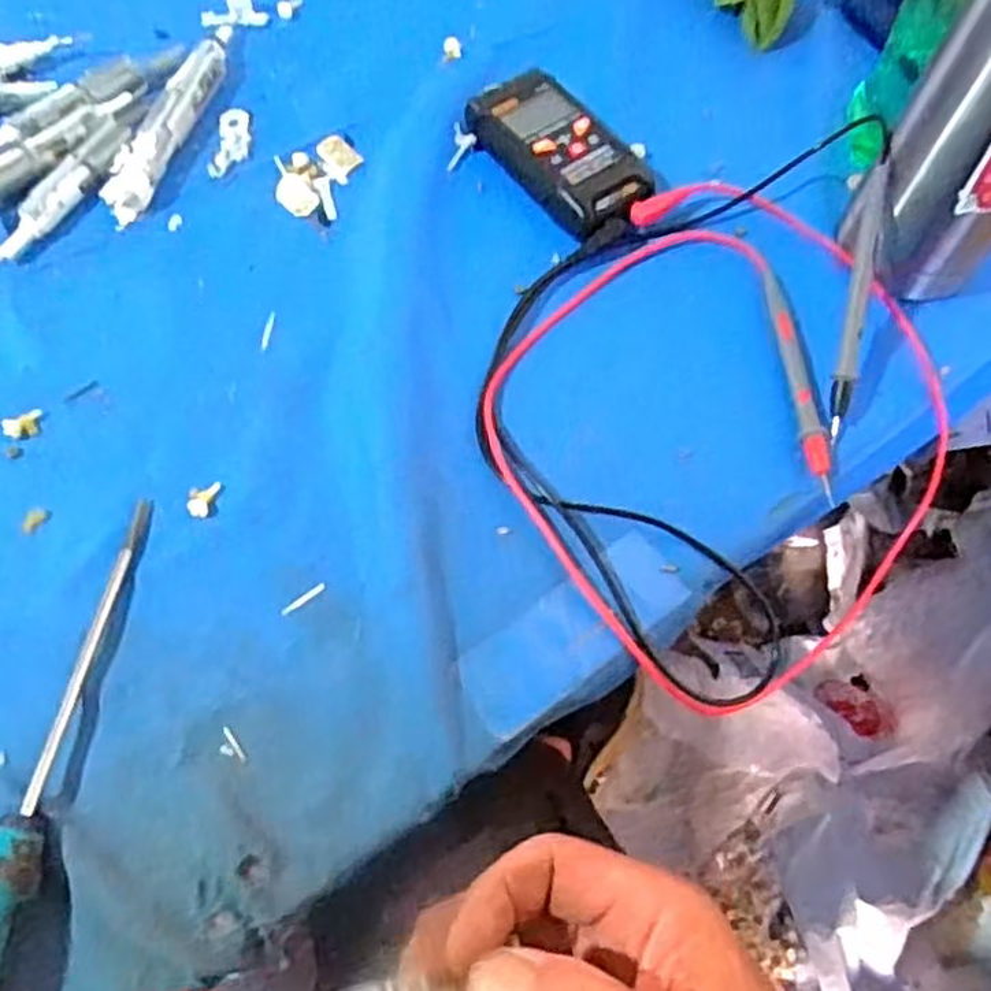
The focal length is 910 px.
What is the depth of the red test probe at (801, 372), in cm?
48.3
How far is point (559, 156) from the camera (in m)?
0.523
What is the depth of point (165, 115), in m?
0.526
